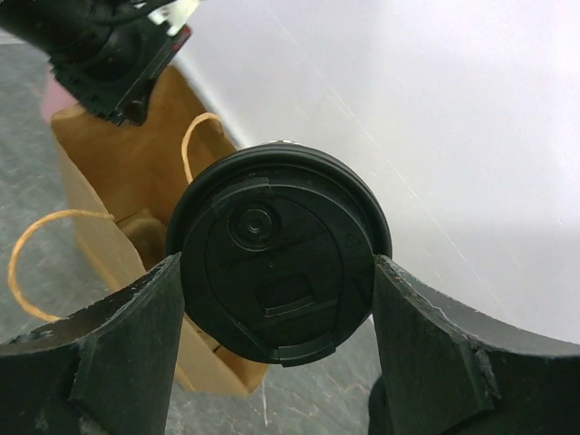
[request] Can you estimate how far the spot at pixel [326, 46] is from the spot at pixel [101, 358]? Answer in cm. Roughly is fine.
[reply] about 73 centimeters
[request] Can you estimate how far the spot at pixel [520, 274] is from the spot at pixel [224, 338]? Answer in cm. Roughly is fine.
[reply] about 66 centimeters
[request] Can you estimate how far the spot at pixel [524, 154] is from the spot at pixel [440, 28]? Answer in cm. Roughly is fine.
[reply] about 23 centimeters
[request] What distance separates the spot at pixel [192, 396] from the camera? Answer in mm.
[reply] about 537 millimeters
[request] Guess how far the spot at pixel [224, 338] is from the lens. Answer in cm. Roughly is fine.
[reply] about 15 centimeters
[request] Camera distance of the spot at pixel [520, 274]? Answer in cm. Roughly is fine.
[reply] about 66 centimeters
